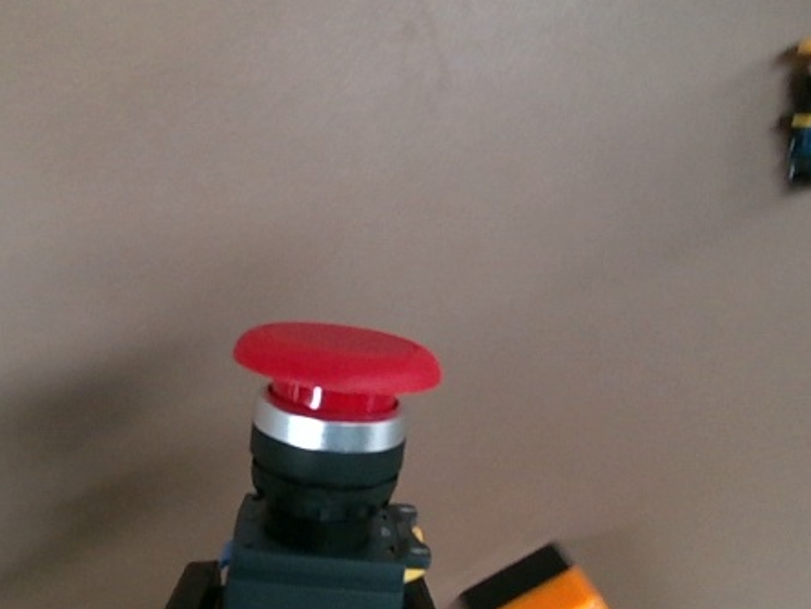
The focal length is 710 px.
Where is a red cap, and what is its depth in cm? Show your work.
Location: (334, 361)
Edge pixels: (244, 365), (440, 378)
Size in the image = √((440 − 244)² + (378 − 365)²) = 196 px
Actual size ≈ 3.5 cm
Depth = focal length × actual size ÷ size in the image = 710 × 3.5 ÷ 196 = 12.7 cm
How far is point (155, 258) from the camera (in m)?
0.380
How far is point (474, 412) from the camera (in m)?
0.421
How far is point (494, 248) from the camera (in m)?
0.398
